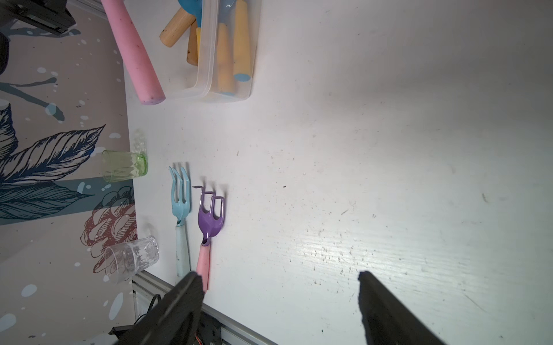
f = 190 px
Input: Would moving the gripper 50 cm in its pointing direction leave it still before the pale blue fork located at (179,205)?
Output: no
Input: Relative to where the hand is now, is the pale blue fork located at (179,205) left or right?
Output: left
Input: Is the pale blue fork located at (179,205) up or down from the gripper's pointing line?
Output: down
